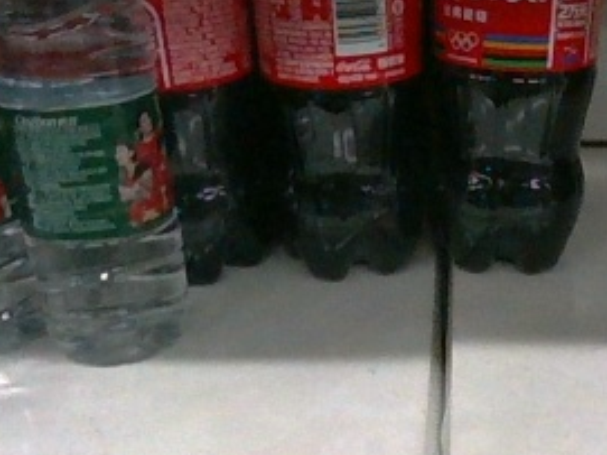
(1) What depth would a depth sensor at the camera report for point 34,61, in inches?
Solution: roughly 13.8 in
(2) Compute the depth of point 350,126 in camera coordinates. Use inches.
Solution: roughly 16.5 in
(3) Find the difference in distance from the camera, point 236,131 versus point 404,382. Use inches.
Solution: roughly 2.5 in
